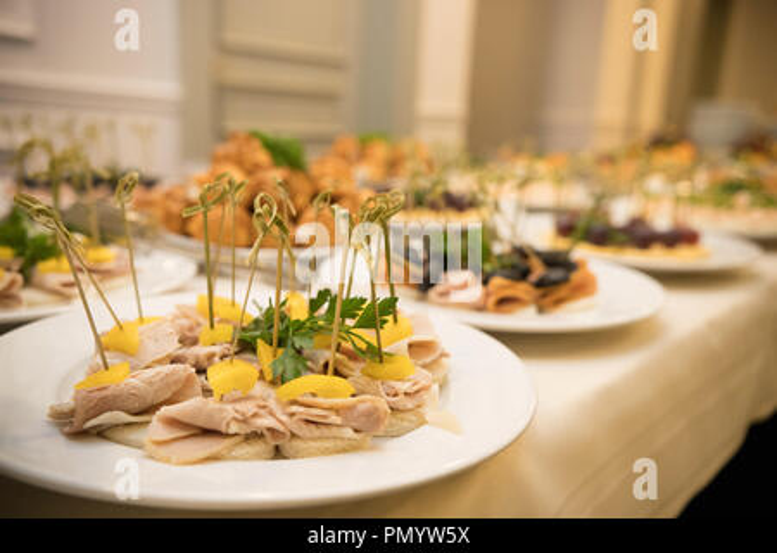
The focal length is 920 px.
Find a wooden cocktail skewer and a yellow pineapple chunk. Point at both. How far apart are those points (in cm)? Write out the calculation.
Wooden cocktail skewer: pixel (68, 251), depth ~ 47.7 cm
Yellow pineapple chunk: pixel (316, 387), depth ~ 47.0 cm
Difference in the image plane ~ 14.7 cm
Depth difference = 47.7 - 47.0 = 0.7 cm
Total distance = sqrt(difference in the image plane**2 + depth difference**2) = sqrt(14.7**2 + 0.7**2) = 14.7 cm
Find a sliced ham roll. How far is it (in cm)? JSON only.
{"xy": [126, 396], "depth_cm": 45.7}
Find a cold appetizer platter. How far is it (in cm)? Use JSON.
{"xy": [536, 292], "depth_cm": 70.4}
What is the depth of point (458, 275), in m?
0.717
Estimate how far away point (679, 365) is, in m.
0.706
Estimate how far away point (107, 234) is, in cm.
79.0
